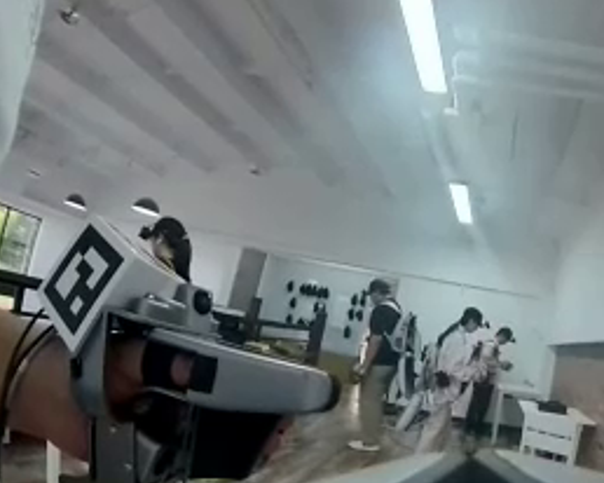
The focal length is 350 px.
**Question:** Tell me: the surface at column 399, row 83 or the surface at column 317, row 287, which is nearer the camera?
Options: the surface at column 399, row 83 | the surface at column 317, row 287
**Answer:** the surface at column 399, row 83

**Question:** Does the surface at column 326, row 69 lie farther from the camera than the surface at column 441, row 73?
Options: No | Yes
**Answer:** Yes

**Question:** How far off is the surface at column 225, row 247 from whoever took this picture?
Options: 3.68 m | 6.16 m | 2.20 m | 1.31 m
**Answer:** 6.16 m

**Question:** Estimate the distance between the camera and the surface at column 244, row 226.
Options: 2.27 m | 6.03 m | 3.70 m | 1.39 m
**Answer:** 6.03 m

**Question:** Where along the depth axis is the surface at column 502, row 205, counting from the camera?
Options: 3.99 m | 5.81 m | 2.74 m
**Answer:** 3.99 m

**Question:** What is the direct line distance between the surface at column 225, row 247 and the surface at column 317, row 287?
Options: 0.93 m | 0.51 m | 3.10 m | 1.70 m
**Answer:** 1.70 m

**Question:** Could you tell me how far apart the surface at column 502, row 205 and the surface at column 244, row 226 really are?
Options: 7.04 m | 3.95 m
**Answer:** 3.95 m

